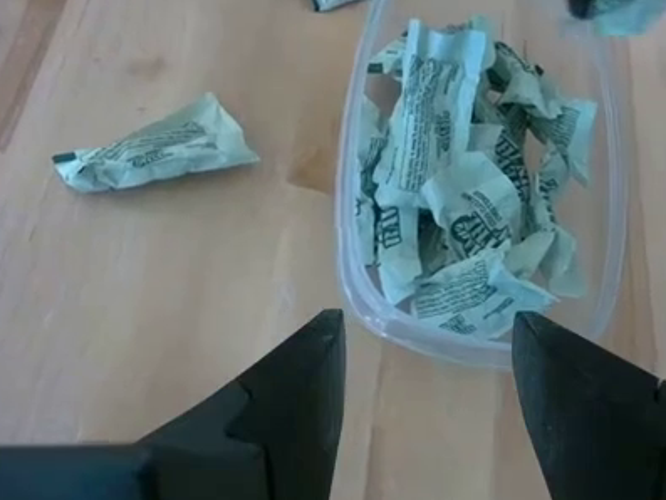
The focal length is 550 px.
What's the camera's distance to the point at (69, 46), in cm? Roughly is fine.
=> That's 19 centimetres.
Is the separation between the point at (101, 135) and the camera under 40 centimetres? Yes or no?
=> yes
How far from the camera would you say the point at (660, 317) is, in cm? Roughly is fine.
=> I'd estimate 22 centimetres.
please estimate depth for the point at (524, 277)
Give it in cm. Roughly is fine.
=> Close to 16 centimetres.
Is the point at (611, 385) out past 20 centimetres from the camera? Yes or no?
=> no
